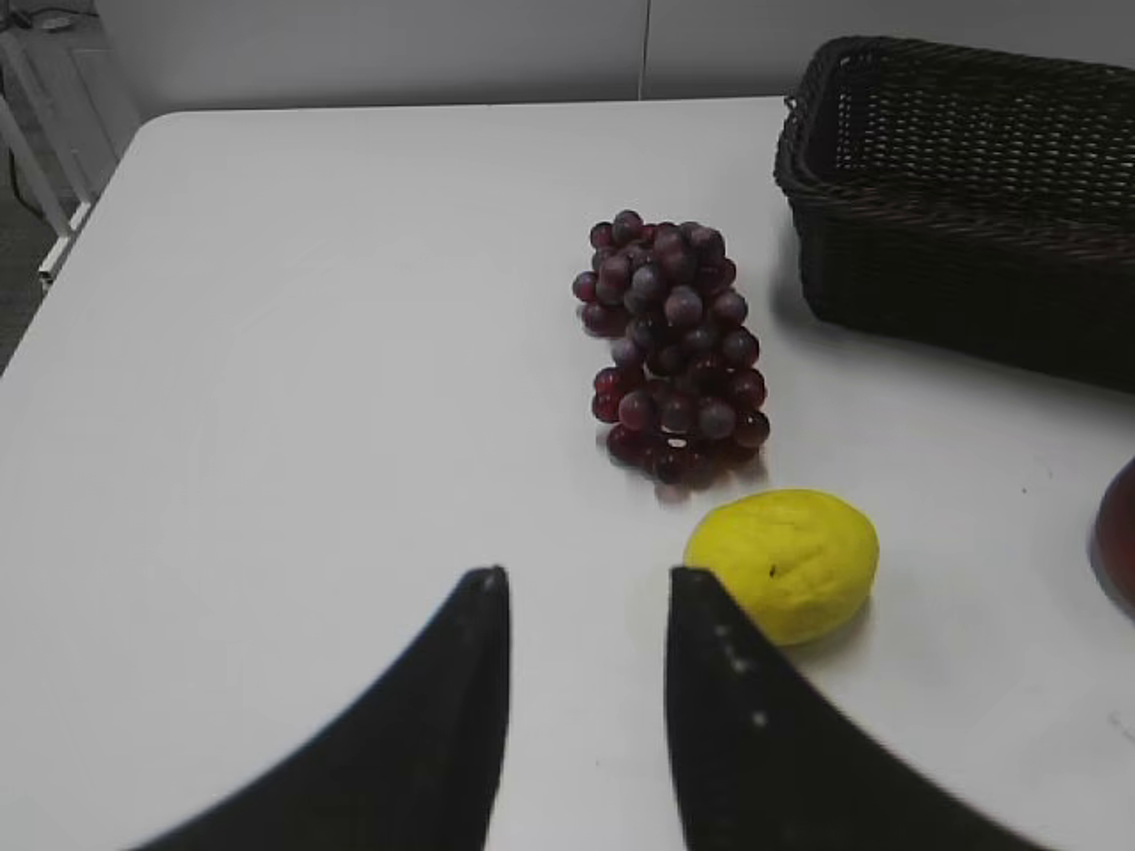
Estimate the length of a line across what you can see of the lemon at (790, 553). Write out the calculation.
True size ≈ 6.4 cm
Edges: (733, 501), (859, 615)
Size in the image = sqrt((859 - 733)^2 + (615 - 501)^2) = 170 px
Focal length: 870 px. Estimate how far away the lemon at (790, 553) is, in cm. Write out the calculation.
Depth = focal length * true size / size in the image = 870 * 6.4 / 170 = 32.8 cm
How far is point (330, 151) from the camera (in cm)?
62.9
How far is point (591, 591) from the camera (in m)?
0.378
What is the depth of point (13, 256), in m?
1.644
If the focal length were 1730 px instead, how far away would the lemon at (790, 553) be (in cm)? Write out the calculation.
Depth = focal length * true size / size in the image = 1730 * 6.4 / 170 = 65.1 cm
